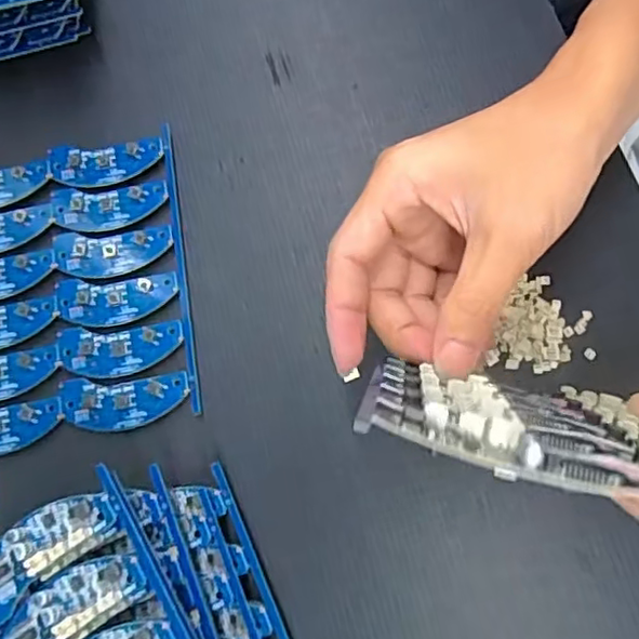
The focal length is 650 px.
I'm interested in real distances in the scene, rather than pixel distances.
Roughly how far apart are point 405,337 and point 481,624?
14.2 centimetres

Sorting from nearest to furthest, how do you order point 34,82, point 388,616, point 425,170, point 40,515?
point 425,170 < point 40,515 < point 388,616 < point 34,82

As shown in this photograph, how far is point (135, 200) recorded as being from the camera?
356mm

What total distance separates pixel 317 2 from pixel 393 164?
195mm

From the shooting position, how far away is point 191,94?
368 mm

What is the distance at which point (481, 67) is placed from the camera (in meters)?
0.358

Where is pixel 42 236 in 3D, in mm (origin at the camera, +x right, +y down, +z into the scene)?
(-151, -48, 360)

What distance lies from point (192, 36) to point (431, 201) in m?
0.222

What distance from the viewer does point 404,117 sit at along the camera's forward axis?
361 mm

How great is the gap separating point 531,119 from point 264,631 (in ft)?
0.802

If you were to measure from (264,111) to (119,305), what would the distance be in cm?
13.4

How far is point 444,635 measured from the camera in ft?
1.030

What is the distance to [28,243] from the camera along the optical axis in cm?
36.0

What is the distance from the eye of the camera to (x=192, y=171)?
360 mm

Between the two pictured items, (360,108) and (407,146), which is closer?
(407,146)

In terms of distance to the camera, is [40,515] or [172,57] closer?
[40,515]

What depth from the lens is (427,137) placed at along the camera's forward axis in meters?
0.241

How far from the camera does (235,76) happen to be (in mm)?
370

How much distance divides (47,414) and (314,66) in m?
0.237

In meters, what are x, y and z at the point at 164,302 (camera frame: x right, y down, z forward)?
(-0.080, -0.011, 0.347)

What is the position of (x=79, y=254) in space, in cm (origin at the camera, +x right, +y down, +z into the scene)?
(-12.9, -3.7, 35.5)

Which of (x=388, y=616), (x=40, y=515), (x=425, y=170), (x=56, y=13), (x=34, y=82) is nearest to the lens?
(x=425, y=170)

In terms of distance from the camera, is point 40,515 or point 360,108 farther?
point 360,108
